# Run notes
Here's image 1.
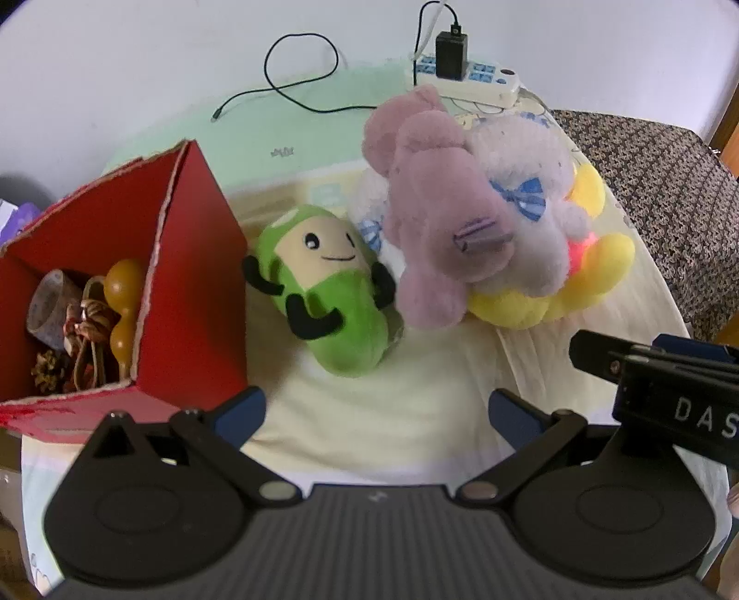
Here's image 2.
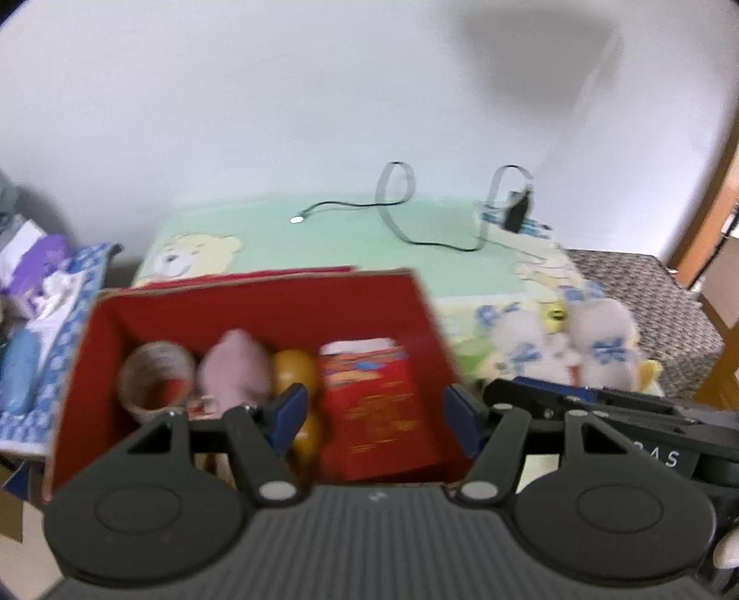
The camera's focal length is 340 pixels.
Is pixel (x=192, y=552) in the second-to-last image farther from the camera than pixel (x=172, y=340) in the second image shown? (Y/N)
N.
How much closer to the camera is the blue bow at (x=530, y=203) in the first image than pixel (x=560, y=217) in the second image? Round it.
63 centimeters.
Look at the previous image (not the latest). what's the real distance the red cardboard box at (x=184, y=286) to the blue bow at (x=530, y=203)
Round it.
21 centimeters.
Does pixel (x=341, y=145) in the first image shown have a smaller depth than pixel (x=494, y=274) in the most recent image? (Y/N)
Y.
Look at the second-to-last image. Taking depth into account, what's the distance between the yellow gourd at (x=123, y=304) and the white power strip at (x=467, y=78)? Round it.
50 centimeters.
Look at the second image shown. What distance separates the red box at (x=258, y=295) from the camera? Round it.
28 centimeters.
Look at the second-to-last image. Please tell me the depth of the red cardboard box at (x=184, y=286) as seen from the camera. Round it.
18 centimeters.
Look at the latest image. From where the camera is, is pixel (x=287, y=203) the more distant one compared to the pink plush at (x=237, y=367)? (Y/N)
Y.
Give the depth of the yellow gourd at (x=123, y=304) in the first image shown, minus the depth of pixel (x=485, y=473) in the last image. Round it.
19 centimeters.
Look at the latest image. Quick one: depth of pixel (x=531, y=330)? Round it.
36 centimeters.
